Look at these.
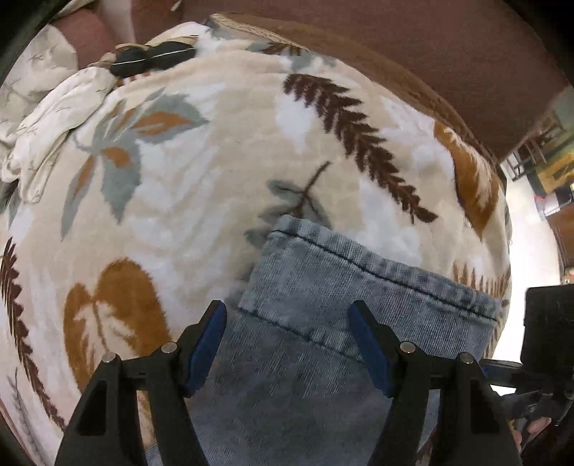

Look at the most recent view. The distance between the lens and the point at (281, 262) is 128 millimetres.
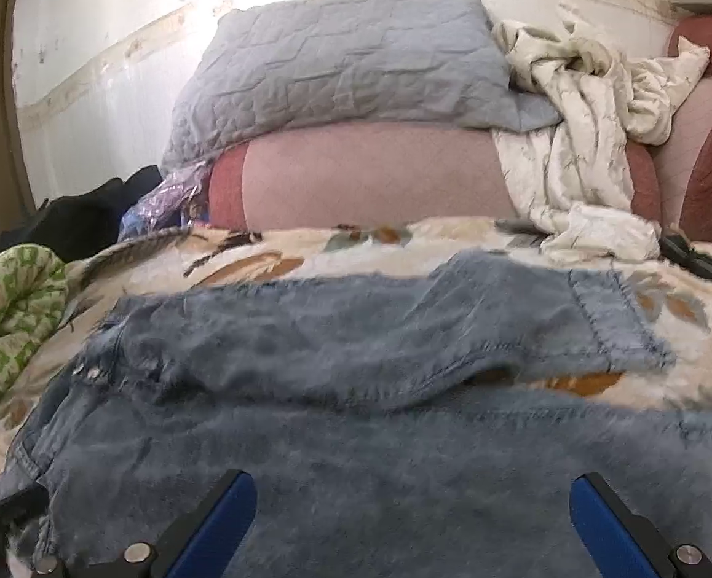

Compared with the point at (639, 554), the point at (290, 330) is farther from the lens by 300 millimetres.
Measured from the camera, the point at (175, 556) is 60 millimetres away.
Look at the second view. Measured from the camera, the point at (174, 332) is 311 millimetres away.
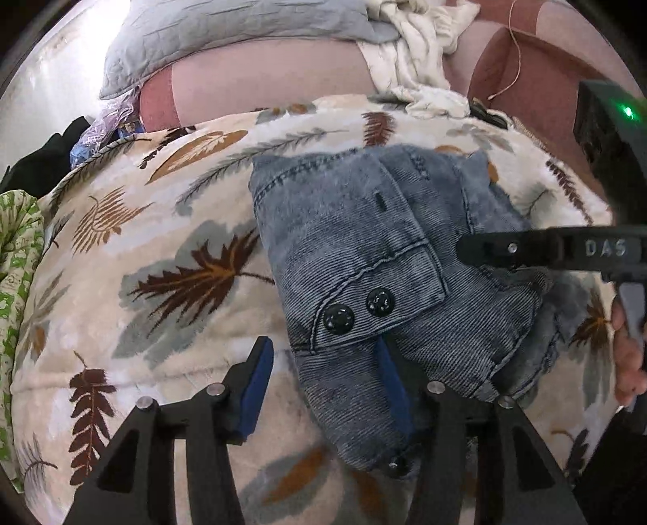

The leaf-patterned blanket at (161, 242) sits 204 millimetres from the camera.
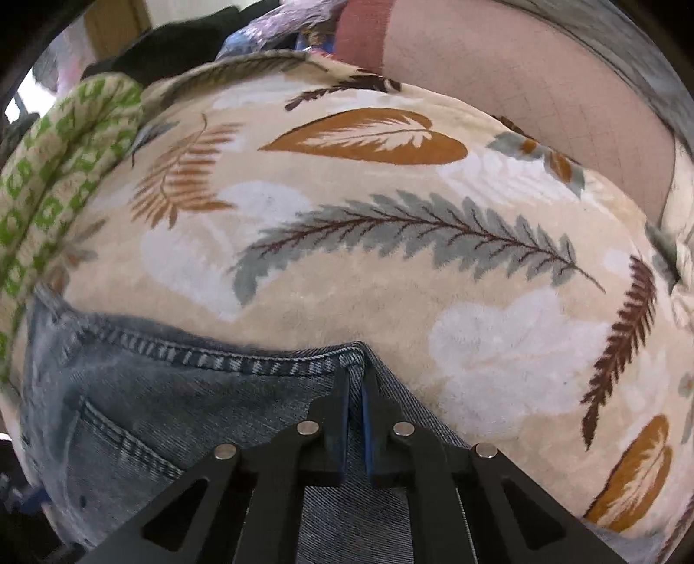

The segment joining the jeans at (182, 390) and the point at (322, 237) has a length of 117 millimetres.
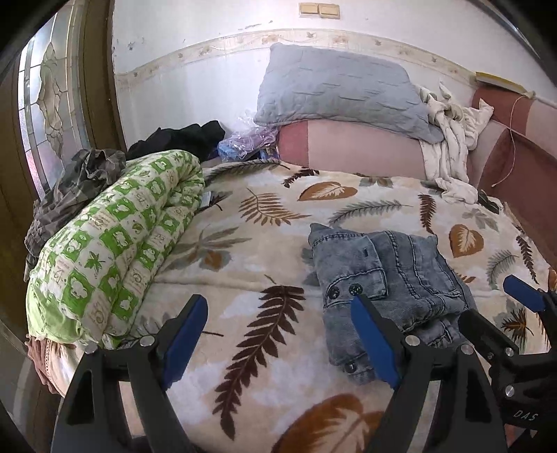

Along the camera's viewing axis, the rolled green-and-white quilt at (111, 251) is 213 millimetres out.
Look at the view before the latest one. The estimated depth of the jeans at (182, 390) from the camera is 105 millimetres.
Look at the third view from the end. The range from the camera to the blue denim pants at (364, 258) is 120 millimetres.
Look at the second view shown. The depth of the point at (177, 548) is 63 millimetres.
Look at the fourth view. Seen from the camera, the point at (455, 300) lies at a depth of 141 millimetres.
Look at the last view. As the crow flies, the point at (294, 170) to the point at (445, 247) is 481 millimetres.
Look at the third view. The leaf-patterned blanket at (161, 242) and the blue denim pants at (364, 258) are 198 millimetres apart.
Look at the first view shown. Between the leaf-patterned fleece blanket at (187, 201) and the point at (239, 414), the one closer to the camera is the point at (239, 414).
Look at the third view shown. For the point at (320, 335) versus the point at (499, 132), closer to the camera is the point at (320, 335).
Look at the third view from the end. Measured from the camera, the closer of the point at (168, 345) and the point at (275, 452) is the point at (275, 452).
